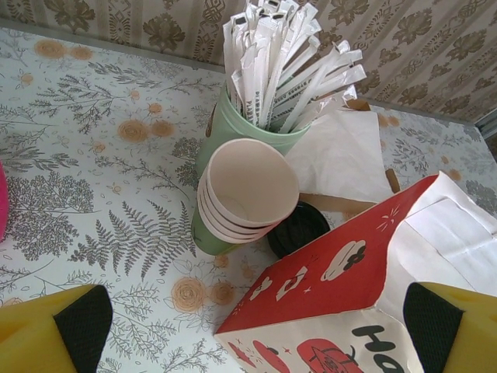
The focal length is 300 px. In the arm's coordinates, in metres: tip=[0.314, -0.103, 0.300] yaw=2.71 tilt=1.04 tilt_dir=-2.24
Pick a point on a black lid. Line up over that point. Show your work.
Black lid: pixel (306, 224)
Where the gripper would land: (162, 347)
Offset right in the picture ~ 0.180 m
Offset up in the picture ~ 0.158 m
Picture right, in the arm's axes = (cos(yaw), sin(yaw)) = (cos(2.71), sin(2.71)) = (-0.908, 0.418)
Picture up, in the arm's axes = (-sin(yaw), cos(yaw)) = (-0.418, -0.908)
Move = offset right * picture right + offset up * picture up = 0.180 * (-0.908, 0.418) + 0.158 * (-0.418, -0.908) = (-0.229, -0.068) m
Goal = tip + move = (0.314, -0.103) + (-0.229, -0.068) = (0.085, -0.171) m
Distance to move = sqrt((-0.229)**2 + (-0.068)**2) = 0.239 m
Lined up before moving (within 0.02 m)? 0.239 >= 0.02, so no
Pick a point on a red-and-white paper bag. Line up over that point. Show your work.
Red-and-white paper bag: pixel (321, 311)
Where the gripper would land: (162, 347)
Offset right in the picture ~ 0.065 m
Offset up in the picture ~ 0.008 m
Picture right, in the arm's axes = (cos(yaw), sin(yaw)) = (cos(2.71), sin(2.71)) = (-0.908, 0.418)
Picture up, in the arm's axes = (-sin(yaw), cos(yaw)) = (-0.418, -0.908)
Move = offset right * picture right + offset up * picture up = 0.065 * (-0.908, 0.418) + 0.008 * (-0.418, -0.908) = (-0.062, 0.020) m
Goal = tip + move = (0.314, -0.103) + (-0.062, 0.020) = (0.252, -0.083) m
Distance to move = sqrt((-0.062)**2 + 0.020**2) = 0.065 m
Lined up before moving (within 0.02 m)? 0.065 >= 0.02, so no
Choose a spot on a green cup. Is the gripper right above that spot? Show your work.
Green cup: pixel (228, 126)
Where the gripper would land: (162, 347)
Offset right in the picture ~ 0.028 m
Offset up in the picture ~ 0.202 m
Picture right, in the arm's axes = (cos(yaw), sin(yaw)) = (cos(2.71), sin(2.71)) = (-0.908, 0.418)
Picture up, in the arm's axes = (-sin(yaw), cos(yaw)) = (-0.418, -0.908)
Move = offset right * picture right + offset up * picture up = 0.028 * (-0.908, 0.418) + 0.202 * (-0.418, -0.908) = (-0.110, -0.172) m
Goal = tip + move = (0.314, -0.103) + (-0.110, -0.172) = (0.204, -0.275) m
Distance to move = sqrt((-0.110)**2 + (-0.172)**2) = 0.204 m
Lined up (within 0.02 m)? 0.204 >= 0.02, so no
